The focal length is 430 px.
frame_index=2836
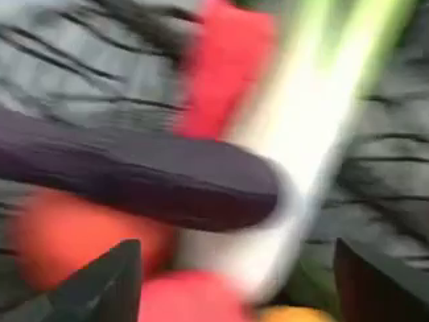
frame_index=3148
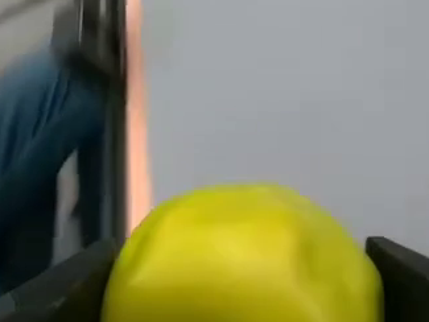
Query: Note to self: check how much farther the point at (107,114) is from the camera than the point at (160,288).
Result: 21.9cm
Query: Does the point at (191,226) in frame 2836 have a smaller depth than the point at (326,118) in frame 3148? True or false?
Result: true
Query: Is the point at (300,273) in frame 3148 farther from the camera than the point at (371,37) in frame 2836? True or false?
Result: false
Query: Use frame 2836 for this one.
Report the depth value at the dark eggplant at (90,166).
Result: 17.2cm
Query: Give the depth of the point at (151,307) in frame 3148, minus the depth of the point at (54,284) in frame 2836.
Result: -10.9cm
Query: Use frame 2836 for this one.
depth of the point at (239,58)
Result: 22.8cm
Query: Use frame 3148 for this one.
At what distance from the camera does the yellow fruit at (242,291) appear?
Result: 7.7cm
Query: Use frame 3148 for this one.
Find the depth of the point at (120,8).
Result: 33.6cm
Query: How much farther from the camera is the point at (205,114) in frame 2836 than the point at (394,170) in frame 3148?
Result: 3.4cm
